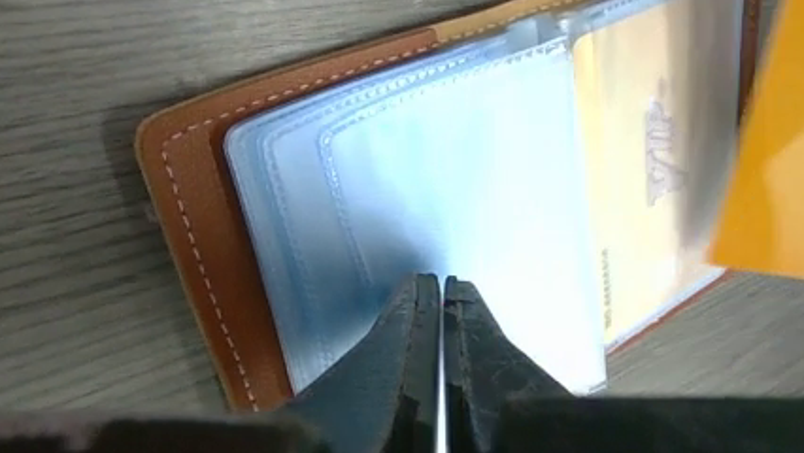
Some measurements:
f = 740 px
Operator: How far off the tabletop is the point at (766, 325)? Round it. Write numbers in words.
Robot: zero inches
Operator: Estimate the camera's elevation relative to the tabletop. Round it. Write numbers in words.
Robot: five inches
